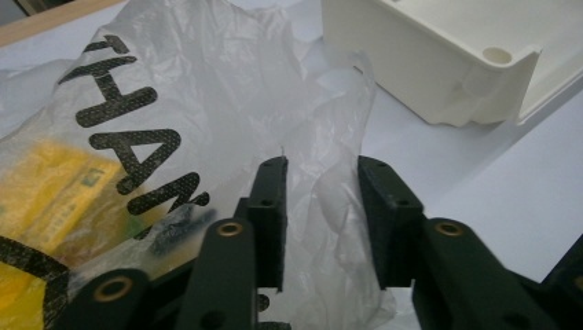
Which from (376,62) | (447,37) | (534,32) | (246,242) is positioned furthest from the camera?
(534,32)

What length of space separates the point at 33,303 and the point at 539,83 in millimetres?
359

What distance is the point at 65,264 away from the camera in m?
0.096

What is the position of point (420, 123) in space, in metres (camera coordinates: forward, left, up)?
(0.243, -0.105, 0.034)

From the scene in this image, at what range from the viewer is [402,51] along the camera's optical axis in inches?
8.54

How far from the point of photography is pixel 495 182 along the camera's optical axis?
210 mm

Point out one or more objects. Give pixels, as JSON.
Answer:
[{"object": "bag", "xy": [205, 88]}]

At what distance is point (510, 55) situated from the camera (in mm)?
168

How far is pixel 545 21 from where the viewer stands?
30.5cm

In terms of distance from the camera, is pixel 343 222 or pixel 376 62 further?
pixel 376 62

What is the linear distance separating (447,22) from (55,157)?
0.357 meters

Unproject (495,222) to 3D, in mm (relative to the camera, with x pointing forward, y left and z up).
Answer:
(194, -134, -37)

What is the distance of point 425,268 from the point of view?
0.223ft

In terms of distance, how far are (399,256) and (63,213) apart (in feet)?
0.345

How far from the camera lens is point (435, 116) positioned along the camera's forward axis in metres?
0.230

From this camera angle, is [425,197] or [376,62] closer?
[425,197]

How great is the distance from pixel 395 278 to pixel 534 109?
216 millimetres

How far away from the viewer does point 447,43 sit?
179 millimetres
